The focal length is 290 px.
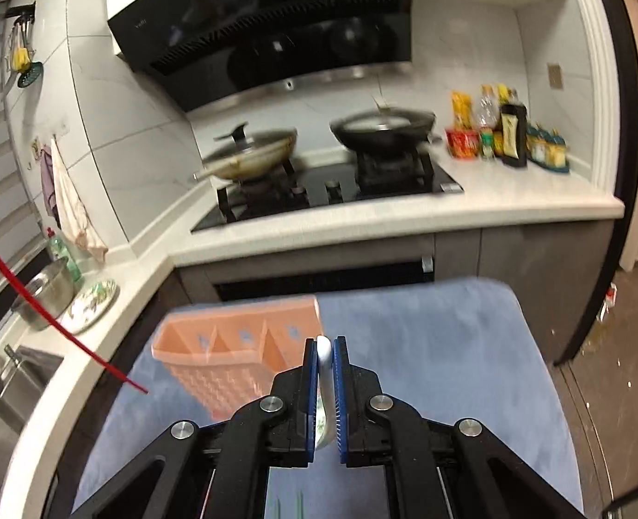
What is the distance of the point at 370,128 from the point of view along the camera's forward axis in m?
0.697

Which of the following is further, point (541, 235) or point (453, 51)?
point (453, 51)

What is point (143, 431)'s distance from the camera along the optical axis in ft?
1.067

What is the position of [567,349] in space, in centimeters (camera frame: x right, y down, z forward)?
(102.4, 35.2, 80.3)

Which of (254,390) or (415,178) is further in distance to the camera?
(415,178)

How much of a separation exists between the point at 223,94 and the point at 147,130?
0.316 m

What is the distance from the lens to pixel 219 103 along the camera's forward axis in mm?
956

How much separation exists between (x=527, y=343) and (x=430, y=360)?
0.152m

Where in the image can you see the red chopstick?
[45, 314]

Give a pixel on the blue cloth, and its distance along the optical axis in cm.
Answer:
(440, 359), 34.6 cm

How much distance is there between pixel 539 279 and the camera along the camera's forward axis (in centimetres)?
64.5

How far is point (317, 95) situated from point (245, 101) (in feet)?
0.896

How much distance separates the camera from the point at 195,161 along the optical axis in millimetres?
1098

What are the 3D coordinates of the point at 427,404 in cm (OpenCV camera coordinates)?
(13.1, 17.3, 29.7)

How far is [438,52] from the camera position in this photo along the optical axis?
0.818 meters

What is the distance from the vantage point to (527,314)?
0.717 meters

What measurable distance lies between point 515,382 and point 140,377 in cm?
60.5

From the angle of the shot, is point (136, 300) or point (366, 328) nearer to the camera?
point (366, 328)

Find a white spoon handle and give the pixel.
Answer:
(324, 359)

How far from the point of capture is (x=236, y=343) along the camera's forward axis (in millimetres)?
322
